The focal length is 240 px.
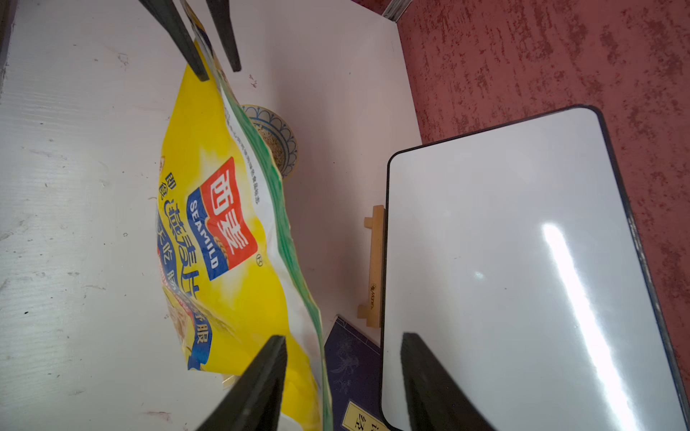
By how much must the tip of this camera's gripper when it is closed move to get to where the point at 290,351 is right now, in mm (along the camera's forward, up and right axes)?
(29, -17, -27)

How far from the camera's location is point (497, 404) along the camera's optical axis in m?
0.281

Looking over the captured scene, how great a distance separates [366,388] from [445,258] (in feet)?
0.766

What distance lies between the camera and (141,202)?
0.313 m

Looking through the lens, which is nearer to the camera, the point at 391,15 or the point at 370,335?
the point at 370,335

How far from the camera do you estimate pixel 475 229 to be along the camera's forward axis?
35.3 centimetres

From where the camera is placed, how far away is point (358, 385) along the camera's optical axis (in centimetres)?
38.5

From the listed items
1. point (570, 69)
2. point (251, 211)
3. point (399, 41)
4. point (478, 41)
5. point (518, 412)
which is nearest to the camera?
point (251, 211)

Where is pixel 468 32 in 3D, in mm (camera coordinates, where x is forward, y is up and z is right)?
(544, 376, 287)

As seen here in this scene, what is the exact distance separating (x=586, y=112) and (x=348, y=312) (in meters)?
0.433

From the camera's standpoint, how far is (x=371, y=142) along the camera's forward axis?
0.543m

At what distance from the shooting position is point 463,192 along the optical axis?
378 mm

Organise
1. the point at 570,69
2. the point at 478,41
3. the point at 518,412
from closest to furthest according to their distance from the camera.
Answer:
1. the point at 518,412
2. the point at 570,69
3. the point at 478,41

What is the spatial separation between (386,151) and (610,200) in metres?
0.367

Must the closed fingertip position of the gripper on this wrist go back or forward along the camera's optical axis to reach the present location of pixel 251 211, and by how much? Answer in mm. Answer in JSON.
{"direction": "forward", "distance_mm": 49}

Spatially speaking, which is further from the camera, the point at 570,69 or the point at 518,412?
the point at 570,69

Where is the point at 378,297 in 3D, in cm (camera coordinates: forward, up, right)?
(38.7, -13.0, 6.0)

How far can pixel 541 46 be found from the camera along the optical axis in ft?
1.394

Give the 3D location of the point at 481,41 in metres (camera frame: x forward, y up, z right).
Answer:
(0.518, 0.339, 0.302)

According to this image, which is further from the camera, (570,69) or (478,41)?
(478,41)

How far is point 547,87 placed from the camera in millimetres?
417

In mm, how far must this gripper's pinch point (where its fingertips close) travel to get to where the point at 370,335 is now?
369

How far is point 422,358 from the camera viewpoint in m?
0.110

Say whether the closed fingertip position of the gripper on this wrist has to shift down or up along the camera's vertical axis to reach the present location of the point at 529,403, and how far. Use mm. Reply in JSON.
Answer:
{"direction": "down", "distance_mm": 149}

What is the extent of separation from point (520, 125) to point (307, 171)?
0.344 m

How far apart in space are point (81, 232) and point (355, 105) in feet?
1.619

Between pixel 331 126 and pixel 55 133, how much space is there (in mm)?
391
